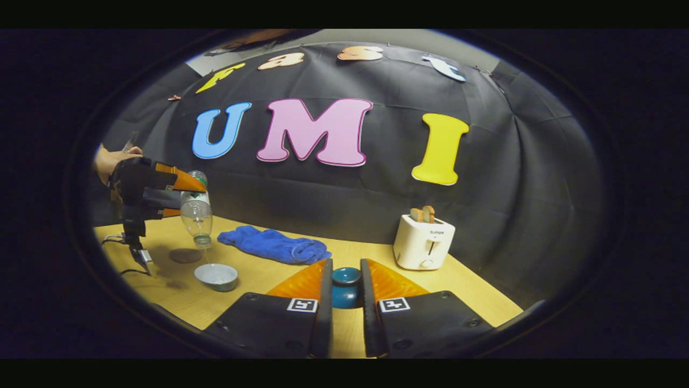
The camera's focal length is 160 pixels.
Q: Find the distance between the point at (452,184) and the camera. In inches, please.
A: 18.5 inches.
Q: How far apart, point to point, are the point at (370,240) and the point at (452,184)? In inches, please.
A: 14.9 inches.
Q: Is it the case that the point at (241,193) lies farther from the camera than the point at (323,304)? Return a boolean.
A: True
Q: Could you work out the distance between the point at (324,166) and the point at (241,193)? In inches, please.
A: 13.7 inches.
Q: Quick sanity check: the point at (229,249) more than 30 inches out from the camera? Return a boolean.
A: False
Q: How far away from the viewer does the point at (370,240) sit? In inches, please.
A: 22.2 inches.
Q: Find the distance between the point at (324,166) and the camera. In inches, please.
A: 19.3 inches.
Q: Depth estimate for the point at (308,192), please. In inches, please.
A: 20.5 inches.
